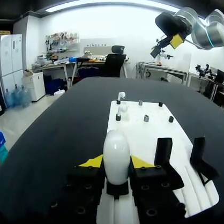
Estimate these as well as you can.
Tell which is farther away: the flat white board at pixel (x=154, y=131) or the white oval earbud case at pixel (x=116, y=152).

The flat white board.

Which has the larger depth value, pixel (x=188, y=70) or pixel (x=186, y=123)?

Pixel (x=188, y=70).

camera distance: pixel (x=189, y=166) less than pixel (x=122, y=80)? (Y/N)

Y.

